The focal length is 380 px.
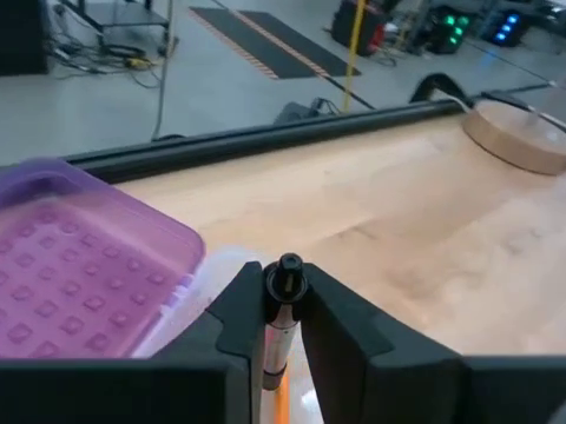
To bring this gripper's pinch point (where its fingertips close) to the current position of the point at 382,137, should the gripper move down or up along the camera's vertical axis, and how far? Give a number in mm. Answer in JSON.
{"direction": "up", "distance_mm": 111}

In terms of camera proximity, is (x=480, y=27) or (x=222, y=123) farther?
(x=480, y=27)

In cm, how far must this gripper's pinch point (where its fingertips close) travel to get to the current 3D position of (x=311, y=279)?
1.7

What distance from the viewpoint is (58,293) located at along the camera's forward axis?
197 millimetres

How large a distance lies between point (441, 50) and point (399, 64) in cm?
106.9

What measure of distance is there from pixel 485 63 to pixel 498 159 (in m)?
5.231

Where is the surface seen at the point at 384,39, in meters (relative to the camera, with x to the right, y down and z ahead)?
(1.055, -1.809, 4.113)

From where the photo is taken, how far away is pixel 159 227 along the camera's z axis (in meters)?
0.228

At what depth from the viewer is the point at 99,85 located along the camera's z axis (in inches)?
81.44

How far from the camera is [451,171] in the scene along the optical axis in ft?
1.503

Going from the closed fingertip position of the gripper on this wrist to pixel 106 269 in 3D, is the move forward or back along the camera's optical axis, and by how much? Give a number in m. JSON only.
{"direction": "forward", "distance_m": 0.108}

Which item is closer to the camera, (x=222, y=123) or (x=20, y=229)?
(x=20, y=229)

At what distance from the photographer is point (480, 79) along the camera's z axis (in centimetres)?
434.2

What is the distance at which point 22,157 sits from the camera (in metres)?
1.469

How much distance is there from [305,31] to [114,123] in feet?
9.165

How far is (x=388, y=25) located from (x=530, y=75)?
2.076m

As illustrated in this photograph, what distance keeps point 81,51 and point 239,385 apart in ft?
8.916

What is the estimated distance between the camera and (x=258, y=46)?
3274 millimetres

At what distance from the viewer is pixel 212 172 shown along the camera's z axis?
325 mm

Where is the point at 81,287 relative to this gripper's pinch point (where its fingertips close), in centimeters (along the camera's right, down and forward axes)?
(-11.3, 2.3, 9.5)

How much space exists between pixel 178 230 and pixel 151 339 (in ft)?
0.251

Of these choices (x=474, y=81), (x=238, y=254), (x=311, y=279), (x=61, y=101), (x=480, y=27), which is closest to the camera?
(x=311, y=279)

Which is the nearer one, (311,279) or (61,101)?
(311,279)

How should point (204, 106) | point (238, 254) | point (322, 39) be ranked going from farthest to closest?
point (322, 39) > point (204, 106) > point (238, 254)

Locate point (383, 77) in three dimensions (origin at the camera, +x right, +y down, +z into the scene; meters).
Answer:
(0.899, -1.218, 3.547)

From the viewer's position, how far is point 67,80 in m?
2.013

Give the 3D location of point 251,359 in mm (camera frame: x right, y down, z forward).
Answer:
(-5, 24, 62)
